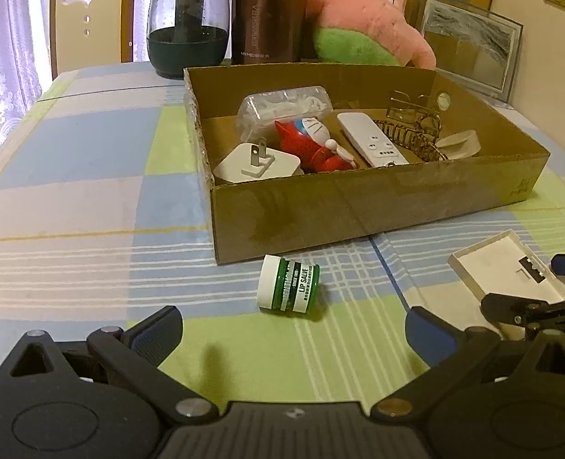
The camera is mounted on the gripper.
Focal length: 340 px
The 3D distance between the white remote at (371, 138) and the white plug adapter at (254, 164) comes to 136 millimeters.
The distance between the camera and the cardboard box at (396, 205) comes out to 234 millimeters.
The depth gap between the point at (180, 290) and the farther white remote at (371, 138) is 116 millimeters.
